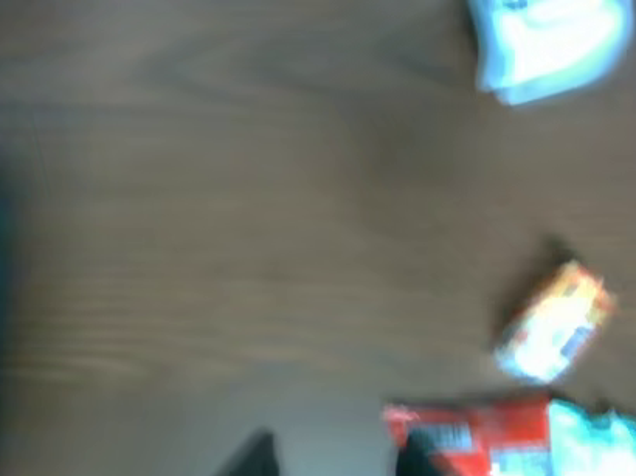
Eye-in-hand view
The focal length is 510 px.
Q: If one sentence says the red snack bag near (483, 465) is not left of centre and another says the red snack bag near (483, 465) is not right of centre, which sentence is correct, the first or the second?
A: The first.
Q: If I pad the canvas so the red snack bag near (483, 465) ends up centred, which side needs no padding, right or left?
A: Left.
